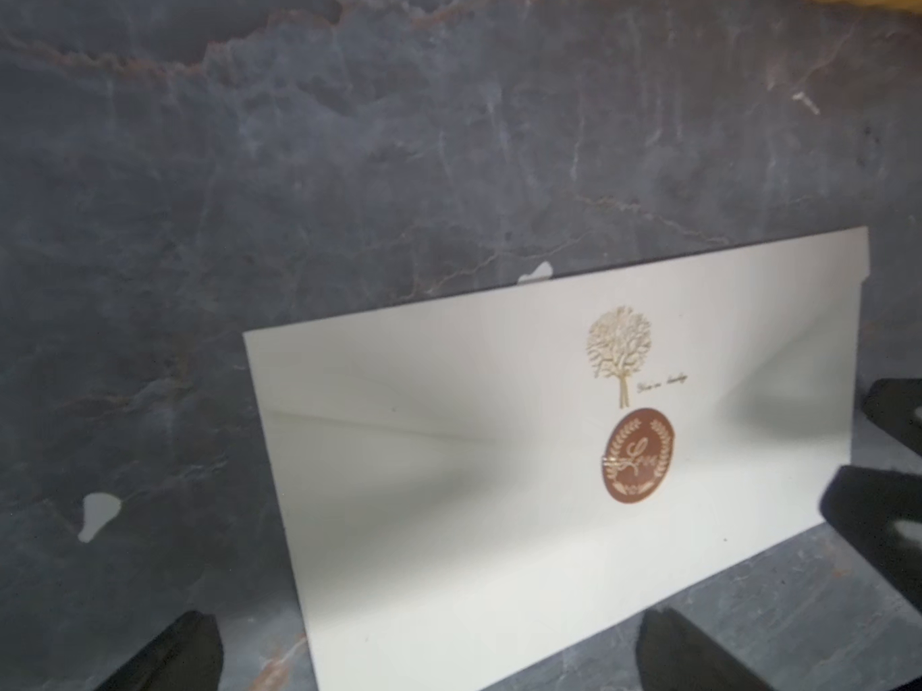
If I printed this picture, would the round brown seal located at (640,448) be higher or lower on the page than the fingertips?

In the picture, the round brown seal located at (640,448) appears higher than the fingertips.

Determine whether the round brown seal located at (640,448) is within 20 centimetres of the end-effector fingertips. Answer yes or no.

yes

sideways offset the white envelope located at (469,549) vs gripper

Approximately 0.012 metres to the right.

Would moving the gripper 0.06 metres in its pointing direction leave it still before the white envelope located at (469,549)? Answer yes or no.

no

